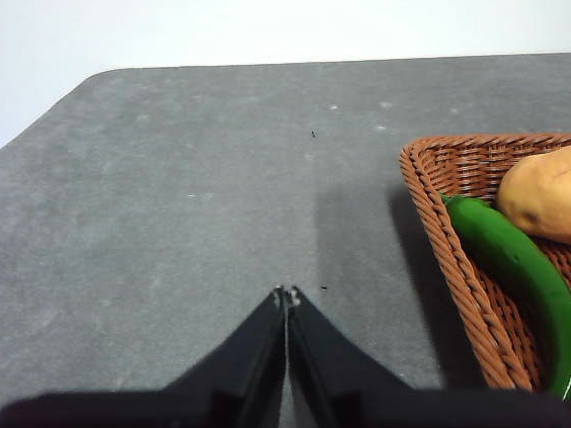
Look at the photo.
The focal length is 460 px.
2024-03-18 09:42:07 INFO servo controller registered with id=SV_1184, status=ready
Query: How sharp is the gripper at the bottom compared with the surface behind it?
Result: The gripper is blurry, while the surface behind it is in sharper focus.
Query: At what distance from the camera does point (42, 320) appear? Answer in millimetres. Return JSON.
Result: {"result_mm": 290}
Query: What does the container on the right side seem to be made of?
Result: Woven wicker or a similar material
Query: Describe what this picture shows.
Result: A black gripper points over a mostly empty grey surface, with a brown basket at the right holding a long green vegetable and a rounded orange-tan item.
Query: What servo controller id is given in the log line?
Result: The servo controller id is SV_1184.
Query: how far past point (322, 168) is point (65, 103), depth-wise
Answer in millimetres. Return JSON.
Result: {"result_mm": 188}
